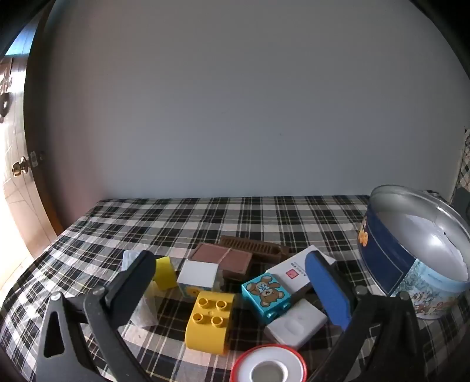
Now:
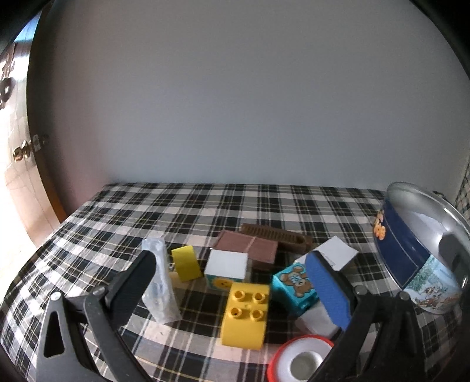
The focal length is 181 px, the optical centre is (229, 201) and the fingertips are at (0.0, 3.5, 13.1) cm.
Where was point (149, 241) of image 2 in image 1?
[130, 253]
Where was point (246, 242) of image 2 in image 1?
[221, 253]
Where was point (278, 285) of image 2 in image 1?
[246, 295]
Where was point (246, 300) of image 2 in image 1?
[210, 307]
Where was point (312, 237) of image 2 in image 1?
[290, 247]
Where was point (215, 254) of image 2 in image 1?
[188, 264]
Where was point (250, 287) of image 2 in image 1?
[214, 295]
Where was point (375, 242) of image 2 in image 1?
[359, 249]
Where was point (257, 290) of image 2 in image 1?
[220, 298]
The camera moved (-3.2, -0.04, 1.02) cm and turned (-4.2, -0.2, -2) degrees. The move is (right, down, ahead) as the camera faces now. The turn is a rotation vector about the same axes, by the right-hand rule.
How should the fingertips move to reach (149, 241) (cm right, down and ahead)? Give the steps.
Match in image 1: (130, 253)
Lens distortion: too large to triangulate
Depth by eye: about 17.1 cm
Right of the camera: about -8.3 cm
Down from the camera: about 4.2 cm
Offset = (right, down, depth) - fingertips = (-8.3, 4.2, 17.1) - (0.0, 3.5, 13.1) = (-8.3, 0.7, 4.0) cm
Between the fingers? no
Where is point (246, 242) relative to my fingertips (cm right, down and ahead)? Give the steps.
Match in image 1: (221, 253)
Lens distortion: small
Without the rotation = (221, 253) rotated by (4.2, 0.2, 2) degrees = (220, 239)
Parallax in x = 220 - 246 = -26 px
Pixels from centre = 220 - 229 = -9 px
Depth = (focal length * move right - pixels from centre * move ahead) / parallax = (181 * (-3.2) - (-9) * 1.02) / (-26) = (-579.2 - (-9.18)) / (-26) = -570.02 / (-26) = 21.9 cm
Right of the camera = (x - centre x) * depth / focal length = (246 - 229) * 21.9 / 181 = 2.1 cm
Down from the camera = (y - centre y) * depth / focal length = (242 - 201) * 21.9 / 181 = 5.0 cm
Offset = (right, down, depth) - fingertips = (2.1, 5.0, 21.9) - (0.0, 3.5, 13.1) = (2.1, 1.5, 8.8) cm
Between the fingers? no
